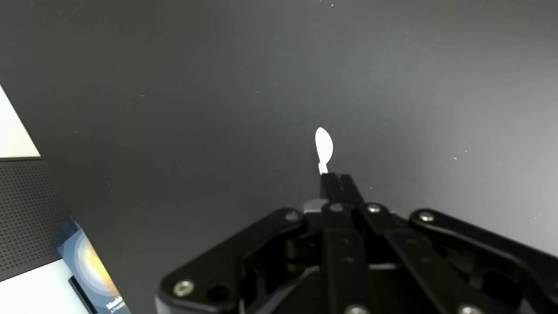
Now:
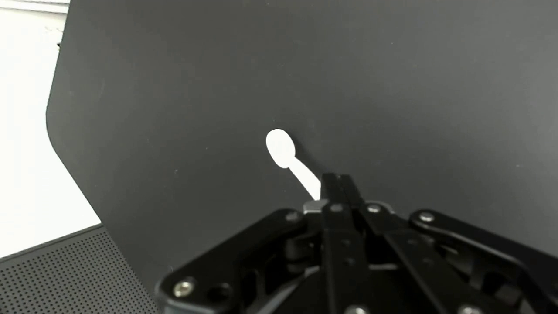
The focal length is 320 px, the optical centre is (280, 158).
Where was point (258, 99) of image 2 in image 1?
[239, 55]
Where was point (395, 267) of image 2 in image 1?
on the gripper
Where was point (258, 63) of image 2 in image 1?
[246, 31]
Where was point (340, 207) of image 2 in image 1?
on the gripper
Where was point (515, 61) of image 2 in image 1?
[396, 69]
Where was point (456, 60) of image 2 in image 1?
[369, 61]
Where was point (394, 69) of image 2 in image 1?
[336, 58]
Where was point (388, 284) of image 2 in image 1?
on the gripper
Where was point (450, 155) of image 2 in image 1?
[355, 115]
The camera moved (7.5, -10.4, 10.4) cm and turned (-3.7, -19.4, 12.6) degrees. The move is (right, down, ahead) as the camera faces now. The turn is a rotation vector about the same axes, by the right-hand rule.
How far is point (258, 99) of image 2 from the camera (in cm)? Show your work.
Match in image 1: (239, 55)
Lens distortion: small
With the camera's turn undone = (239, 55) rotated by (3.7, 19.4, -12.6) degrees = (323, 31)
Shift in y = 31 - 99 = -68 px
Pixels from centre = 31 - 158 = -127 px
Depth = (focal length × move down - pixels from centre × move ahead) / shift = (320 × (-10.4) - (-127) × 10.4) / (-68) = (-3328 - (-1320.8)) / (-68) = -2007.2 / (-68) = 29.5 cm
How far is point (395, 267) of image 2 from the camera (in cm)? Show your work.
Match in image 1: it moves with the camera, so can't triangulate
Depth ≈ 9.6 cm
